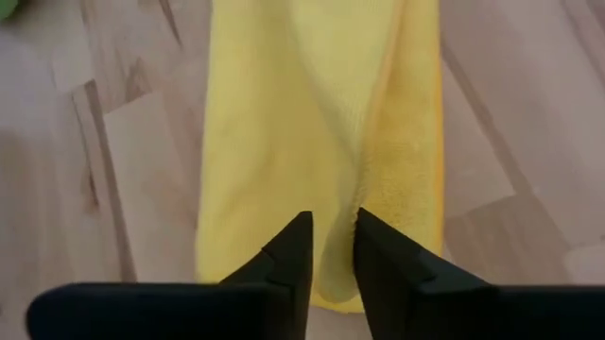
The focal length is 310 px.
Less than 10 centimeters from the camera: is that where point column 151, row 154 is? nope
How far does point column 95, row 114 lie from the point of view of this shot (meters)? The camera is 0.216 meters from point column 95, row 114.
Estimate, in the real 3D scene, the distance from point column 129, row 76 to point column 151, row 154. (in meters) I'd say 0.063 meters.
